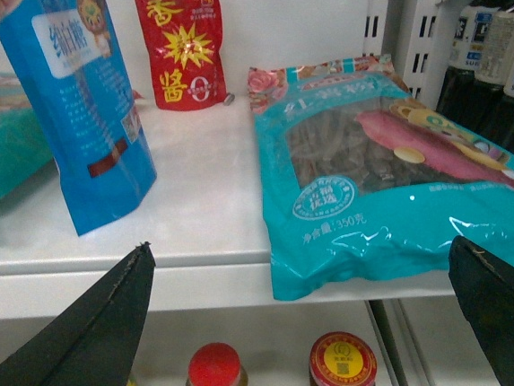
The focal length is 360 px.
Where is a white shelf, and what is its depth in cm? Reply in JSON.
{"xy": [196, 285], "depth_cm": 23.7}
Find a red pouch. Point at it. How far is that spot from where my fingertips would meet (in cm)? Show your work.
Where the fingertips would meet: pixel (297, 262), depth ≈ 10.0 cm
Red pouch: pixel (178, 44), depth ≈ 43.7 cm
Ahead = object depth − fingertip depth = 43.7 − 10.0 = 33.7 cm
Right of the fingertips ≈ -11.5 cm
Down from the fingertips ≈ -18.8 cm
Distance = √(ahead² + right² + down²) = √(33.7² + (-11.5)² + (-18.8)²) = 40.3 cm
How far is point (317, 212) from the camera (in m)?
0.229
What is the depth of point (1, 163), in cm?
26.2
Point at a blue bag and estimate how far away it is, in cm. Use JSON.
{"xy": [70, 91], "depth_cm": 21.5}
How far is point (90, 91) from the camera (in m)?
0.235
